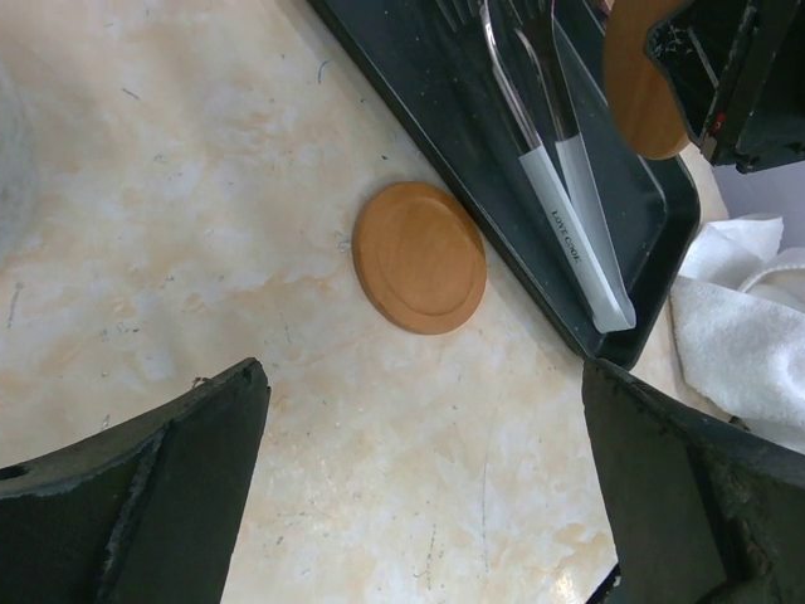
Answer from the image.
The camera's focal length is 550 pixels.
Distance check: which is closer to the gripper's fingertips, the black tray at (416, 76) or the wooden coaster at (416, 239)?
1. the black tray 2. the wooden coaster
2. the wooden coaster

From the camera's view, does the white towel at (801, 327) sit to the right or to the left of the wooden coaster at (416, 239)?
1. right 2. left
1. right

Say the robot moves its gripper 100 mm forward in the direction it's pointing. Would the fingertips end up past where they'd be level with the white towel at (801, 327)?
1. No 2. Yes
1. No

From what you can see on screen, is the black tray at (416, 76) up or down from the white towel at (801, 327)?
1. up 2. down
1. up

